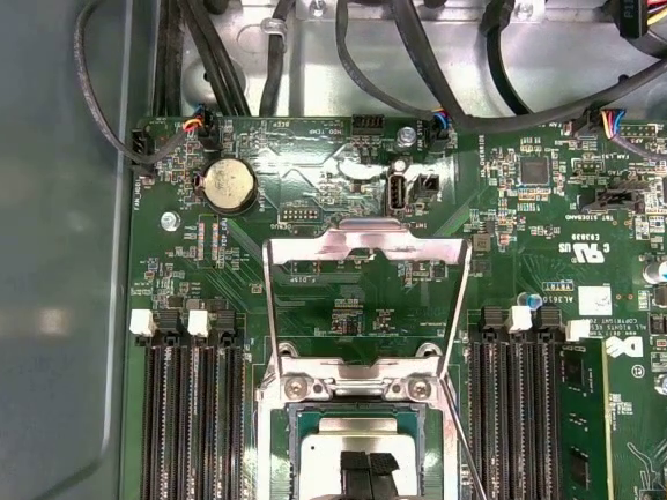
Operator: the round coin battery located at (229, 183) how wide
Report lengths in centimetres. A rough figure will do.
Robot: 2 centimetres.
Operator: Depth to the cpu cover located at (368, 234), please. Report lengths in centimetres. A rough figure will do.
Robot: 13 centimetres.
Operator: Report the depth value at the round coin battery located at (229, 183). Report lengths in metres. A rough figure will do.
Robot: 0.18 metres.
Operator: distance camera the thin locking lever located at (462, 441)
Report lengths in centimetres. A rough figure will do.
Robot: 17 centimetres.
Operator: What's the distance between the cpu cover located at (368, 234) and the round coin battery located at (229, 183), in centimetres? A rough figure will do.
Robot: 7 centimetres.
